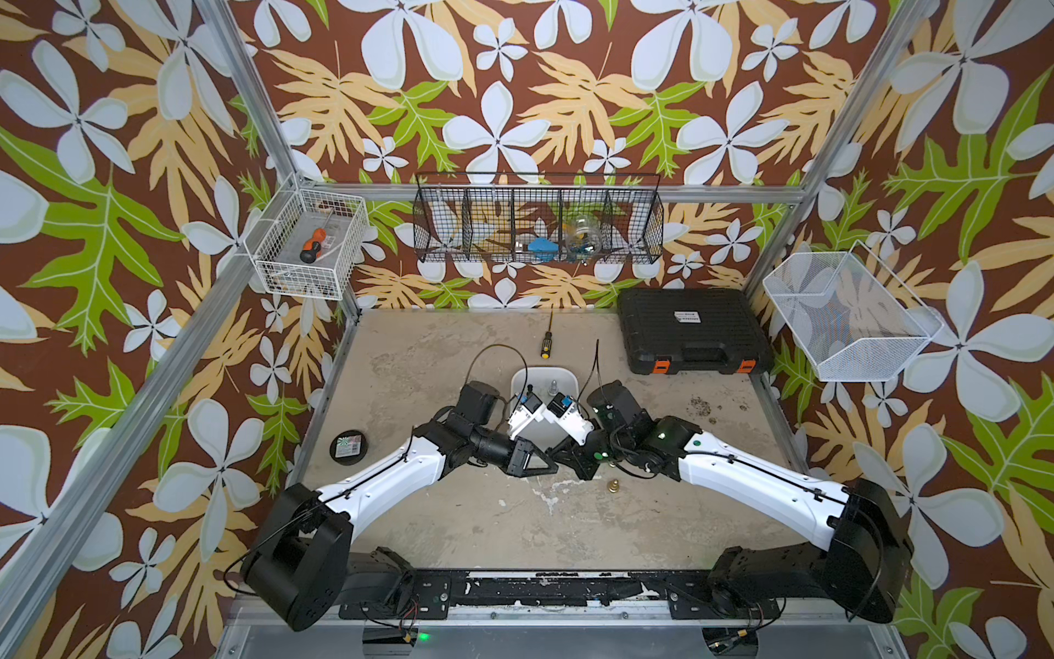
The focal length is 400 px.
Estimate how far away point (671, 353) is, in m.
1.035
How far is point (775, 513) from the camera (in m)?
0.482
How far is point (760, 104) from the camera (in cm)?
82.1
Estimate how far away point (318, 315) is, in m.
1.073
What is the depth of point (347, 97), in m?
0.809
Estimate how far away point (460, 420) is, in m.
0.669
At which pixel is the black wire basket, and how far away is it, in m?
(477, 217), 0.997 m
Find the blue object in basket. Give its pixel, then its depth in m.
(544, 249), 0.963 m
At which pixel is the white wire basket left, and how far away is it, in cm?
(300, 207), 92.6 cm
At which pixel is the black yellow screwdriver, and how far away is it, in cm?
(547, 343), 112.5 cm
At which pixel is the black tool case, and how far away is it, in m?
(675, 331), 1.111 m
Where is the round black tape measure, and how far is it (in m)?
(348, 447), 0.930 m
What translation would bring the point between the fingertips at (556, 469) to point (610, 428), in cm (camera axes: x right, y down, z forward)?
7.8, -9.5, -10.7
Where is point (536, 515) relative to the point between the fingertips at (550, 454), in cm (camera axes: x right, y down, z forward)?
-2.7, 14.9, 7.6
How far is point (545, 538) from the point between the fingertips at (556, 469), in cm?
19.0
